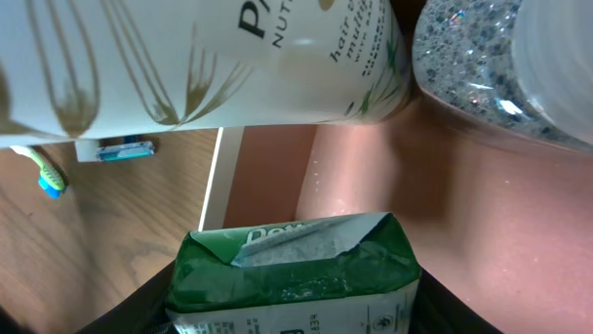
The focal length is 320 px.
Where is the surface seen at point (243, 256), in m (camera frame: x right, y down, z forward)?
(-0.013, 0.021, 0.075)

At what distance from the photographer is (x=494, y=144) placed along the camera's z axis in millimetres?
154

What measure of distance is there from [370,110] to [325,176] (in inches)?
3.24

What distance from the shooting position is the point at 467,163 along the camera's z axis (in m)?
0.160

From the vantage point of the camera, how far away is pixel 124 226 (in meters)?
0.275

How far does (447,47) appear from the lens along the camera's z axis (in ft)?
0.241

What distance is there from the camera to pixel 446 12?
0.237 feet

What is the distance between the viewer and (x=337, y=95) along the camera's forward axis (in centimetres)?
8.1

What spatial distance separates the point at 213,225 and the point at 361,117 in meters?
0.070

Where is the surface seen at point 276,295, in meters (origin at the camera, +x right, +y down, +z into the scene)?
(-0.004, 0.027, 0.067)

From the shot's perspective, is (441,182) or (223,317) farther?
(441,182)

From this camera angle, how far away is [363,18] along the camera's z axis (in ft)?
0.238

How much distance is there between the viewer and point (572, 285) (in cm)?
14.6

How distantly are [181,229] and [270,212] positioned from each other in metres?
0.112

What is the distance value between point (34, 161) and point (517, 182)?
1.363ft

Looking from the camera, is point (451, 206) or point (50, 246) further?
point (50, 246)

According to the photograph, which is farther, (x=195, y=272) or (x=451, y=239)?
(x=451, y=239)

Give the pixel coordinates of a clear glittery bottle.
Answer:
[504, 66]
